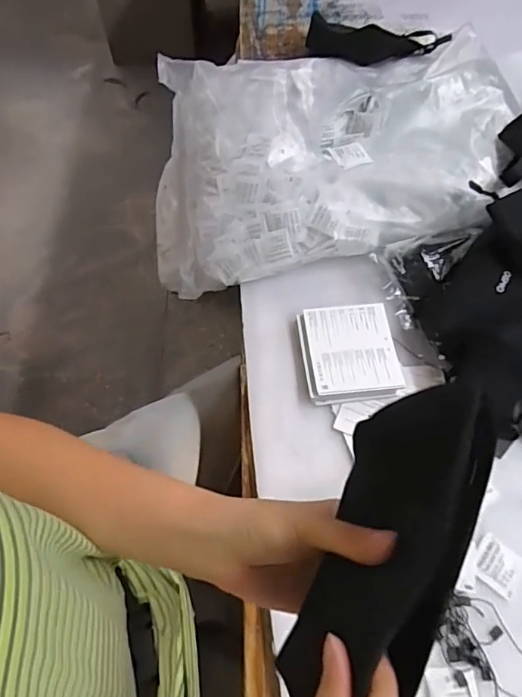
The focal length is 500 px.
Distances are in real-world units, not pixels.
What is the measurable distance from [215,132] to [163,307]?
35.11 inches

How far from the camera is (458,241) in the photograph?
56.2 centimetres

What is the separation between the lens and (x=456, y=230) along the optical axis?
572 mm

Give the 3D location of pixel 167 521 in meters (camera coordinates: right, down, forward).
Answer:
(-0.060, 0.110, 0.327)

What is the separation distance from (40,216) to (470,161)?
1602 millimetres

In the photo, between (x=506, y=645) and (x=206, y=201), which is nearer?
(x=506, y=645)

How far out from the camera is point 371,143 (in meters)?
0.613

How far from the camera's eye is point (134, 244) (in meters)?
1.556

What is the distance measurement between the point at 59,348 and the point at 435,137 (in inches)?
44.60

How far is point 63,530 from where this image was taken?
0.297 m

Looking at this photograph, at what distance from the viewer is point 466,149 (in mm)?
603

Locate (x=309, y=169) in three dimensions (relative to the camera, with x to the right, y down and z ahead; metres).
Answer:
(0.056, -0.211, 0.582)

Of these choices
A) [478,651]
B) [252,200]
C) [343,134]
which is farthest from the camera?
[343,134]

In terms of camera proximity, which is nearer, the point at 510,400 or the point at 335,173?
the point at 510,400

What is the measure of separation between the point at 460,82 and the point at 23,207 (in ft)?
5.299

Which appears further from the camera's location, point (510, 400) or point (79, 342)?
point (79, 342)

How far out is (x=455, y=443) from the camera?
0.239m

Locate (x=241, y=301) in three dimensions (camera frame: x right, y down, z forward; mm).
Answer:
(-23, -56, 591)

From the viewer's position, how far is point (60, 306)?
1.411 m

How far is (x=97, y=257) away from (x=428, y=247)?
1.308 meters

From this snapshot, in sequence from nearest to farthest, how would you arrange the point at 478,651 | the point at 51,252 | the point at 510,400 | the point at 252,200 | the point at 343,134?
the point at 478,651 < the point at 510,400 < the point at 252,200 < the point at 343,134 < the point at 51,252

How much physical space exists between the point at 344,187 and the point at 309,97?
0.504ft

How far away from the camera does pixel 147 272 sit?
4.975 feet
